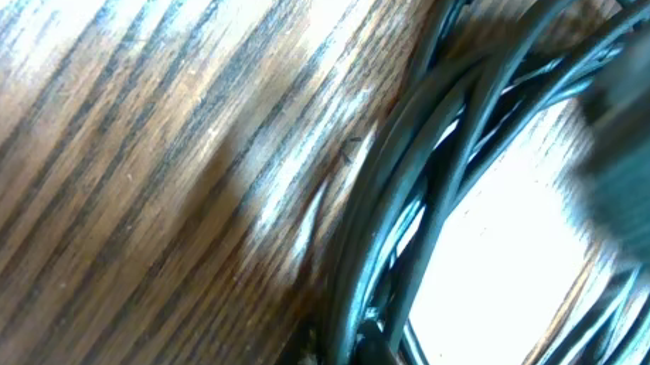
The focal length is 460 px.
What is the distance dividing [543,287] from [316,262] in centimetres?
6.6

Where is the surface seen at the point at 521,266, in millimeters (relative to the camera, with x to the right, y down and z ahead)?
(51, 22, 116)

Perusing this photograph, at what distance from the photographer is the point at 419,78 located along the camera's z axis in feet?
0.305

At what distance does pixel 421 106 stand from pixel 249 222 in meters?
0.040

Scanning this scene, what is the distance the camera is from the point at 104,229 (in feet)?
0.266

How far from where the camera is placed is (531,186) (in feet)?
0.366

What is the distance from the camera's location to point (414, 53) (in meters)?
0.093

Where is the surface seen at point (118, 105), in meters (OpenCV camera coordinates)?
(-0.034, -0.013, 0.077)

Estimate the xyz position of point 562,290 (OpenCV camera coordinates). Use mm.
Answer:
(66, 30, 124)

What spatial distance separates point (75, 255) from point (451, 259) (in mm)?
78

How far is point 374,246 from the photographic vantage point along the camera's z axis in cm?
8.4

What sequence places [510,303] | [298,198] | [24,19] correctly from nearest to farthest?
1. [24,19]
2. [298,198]
3. [510,303]

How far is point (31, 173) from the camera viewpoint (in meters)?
0.075

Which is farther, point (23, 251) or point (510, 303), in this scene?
point (510, 303)

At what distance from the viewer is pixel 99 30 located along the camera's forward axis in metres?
0.074

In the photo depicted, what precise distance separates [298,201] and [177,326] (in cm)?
3.3

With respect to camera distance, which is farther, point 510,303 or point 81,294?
point 510,303

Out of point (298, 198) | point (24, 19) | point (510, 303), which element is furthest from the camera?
point (510, 303)

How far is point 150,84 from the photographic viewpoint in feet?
0.257

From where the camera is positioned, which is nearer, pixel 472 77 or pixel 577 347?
pixel 472 77

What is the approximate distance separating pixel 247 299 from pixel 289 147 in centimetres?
3.2

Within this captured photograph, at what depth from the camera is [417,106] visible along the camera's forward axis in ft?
0.292
